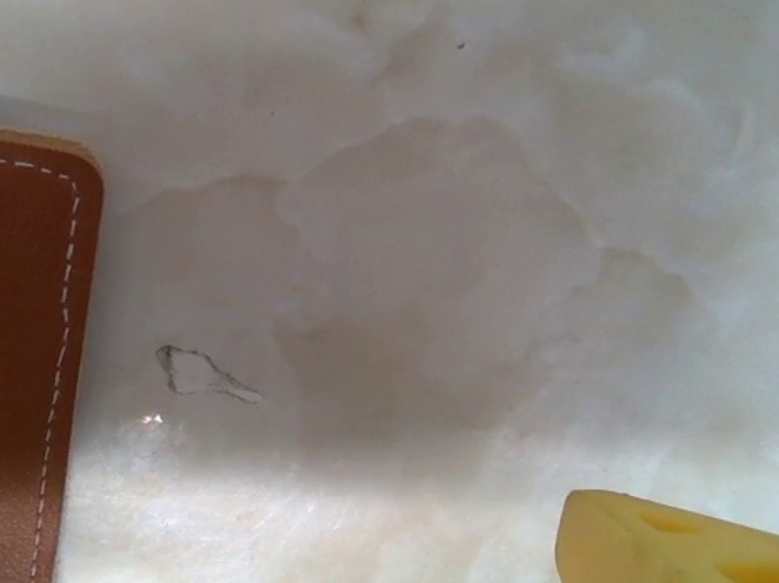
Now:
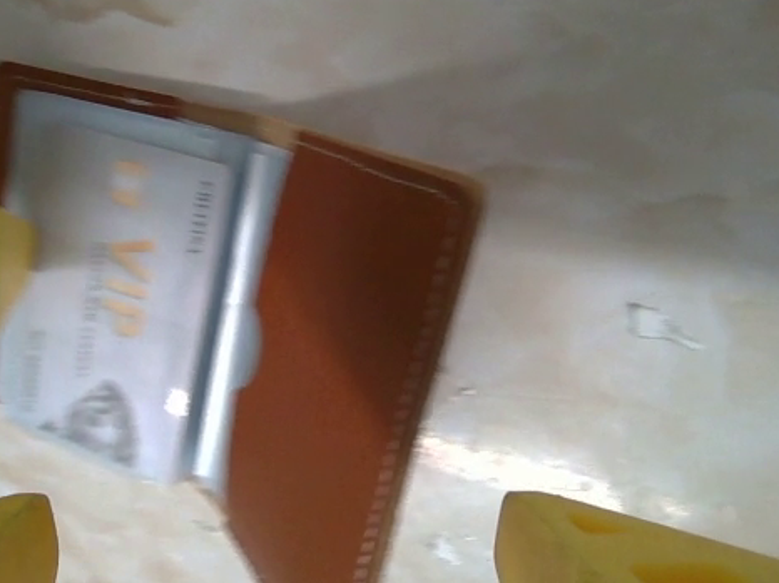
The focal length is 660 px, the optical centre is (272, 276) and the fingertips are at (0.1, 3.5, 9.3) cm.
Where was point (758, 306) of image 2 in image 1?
[328, 340]
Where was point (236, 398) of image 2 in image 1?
out of view
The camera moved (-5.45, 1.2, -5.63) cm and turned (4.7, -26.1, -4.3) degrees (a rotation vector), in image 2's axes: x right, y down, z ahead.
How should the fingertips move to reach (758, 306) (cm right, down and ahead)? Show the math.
In image 1: (328, 340)
Lens distortion: small
Without the rotation = (328, 340) rotated by (-4.7, 26.1, 4.3) degrees = (662, 429)
Shift in y = 429 − 306 = 123 px
Pixels from centre = 429 − 276 = 153 px
Depth = (focal length × move down − pixels from centre × move ahead) / shift = (660 × 1.2 − 153 × (-5.63)) / 123 = (792 − (-861.39)) / 123 = 1653.39 / 123 = 13.4 cm
Right of the camera = (x − centre x) × depth / focal length = (758 − 272) × 13.4 / 660 = 9.9 cm
Down from the camera = (y − centre y) × depth / focal length = (306 − 276) × 13.4 / 660 = 0.6 cm
Offset = (right, down, depth) − fingertips = (9.9, 0.6, 13.4) − (0.1, 3.5, 9.3) = (9.8, -2.9, 4.1) cm
Between the fingers? no
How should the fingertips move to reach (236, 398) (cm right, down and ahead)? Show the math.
In image 1: out of view, so can't triangulate
Depth by eye ≈ 16.7 cm
Right of the camera = (x − centre x) × depth / focal length = (236 − 272) × 16.7 / 660 = -0.9 cm
Down from the camera = (y − centre y) × depth / focal length = (398 − 276) × 16.7 / 660 = 3.1 cm
Offset = (right, down, depth) − fingertips = (-0.9, 3.1, 16.7) − (0.1, 3.5, 9.3) = (-1.0, -0.4, 7.4) cm
Between the fingers? no
